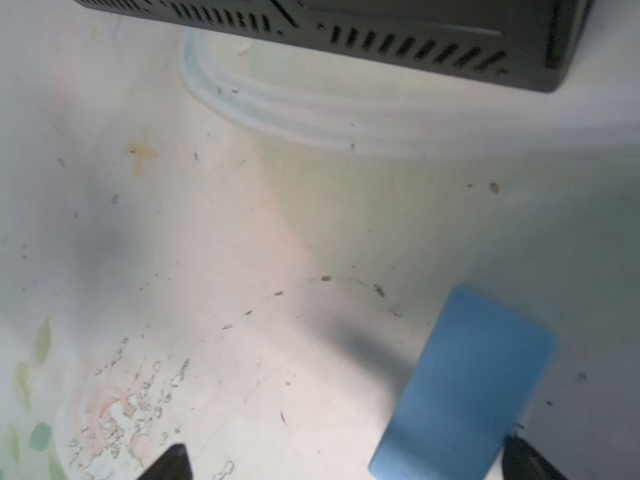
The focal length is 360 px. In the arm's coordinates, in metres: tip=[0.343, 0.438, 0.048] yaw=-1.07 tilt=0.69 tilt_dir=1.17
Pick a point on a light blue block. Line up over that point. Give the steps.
Light blue block: pixel (429, 428)
Spot straight below the gripper: (388, 411)
Gap right in the picture ≈ 0.016 m
Gap up in the picture ≈ 0.003 m
Picture right, in the arm's axes = (cos(yaw), sin(yaw)) = (cos(-1.07), sin(-1.07)) = (0.480, -0.877)
Picture up, in the arm's axes = (-sin(yaw), cos(yaw)) = (0.877, 0.480)
Move = gap right × picture right + gap up × picture up = 0.016 × (0.480, -0.877) + 0.003 × (0.877, 0.480) = (0.010, -0.013) m
Goal = tip + move = (0.343, 0.438) + (0.010, -0.013) = (0.353, 0.425) m
Distance to move = √(0.010² + (-0.013)²) = 0.016 m
Already lined up (within 0.02 m)? 0.016 < 0.02, so yes
